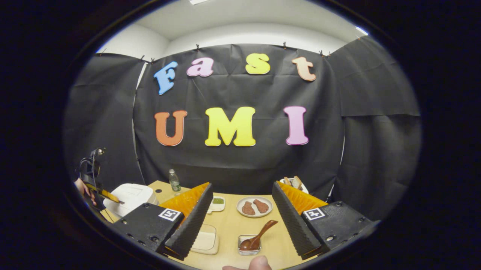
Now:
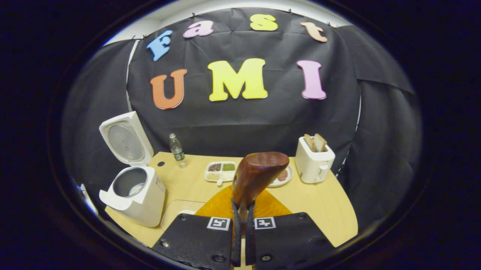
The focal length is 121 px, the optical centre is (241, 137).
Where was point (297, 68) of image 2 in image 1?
[283, 115]
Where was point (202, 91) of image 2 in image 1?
[199, 134]
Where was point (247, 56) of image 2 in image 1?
[239, 104]
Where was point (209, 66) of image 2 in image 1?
[206, 112]
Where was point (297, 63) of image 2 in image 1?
[284, 109]
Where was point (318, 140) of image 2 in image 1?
[295, 181]
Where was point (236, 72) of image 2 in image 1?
[230, 120]
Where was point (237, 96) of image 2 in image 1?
[229, 143]
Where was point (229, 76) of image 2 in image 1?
[223, 123]
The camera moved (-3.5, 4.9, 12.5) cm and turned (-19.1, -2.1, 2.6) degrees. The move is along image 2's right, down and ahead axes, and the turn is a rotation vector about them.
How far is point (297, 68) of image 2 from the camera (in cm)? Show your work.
Match in image 1: (283, 115)
Lens distortion: too large to triangulate
Depth by eye ≈ 58.3 cm
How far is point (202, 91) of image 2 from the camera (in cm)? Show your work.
Match in image 1: (199, 134)
Lens distortion: too large to triangulate
Depth by eye ≈ 68.6 cm
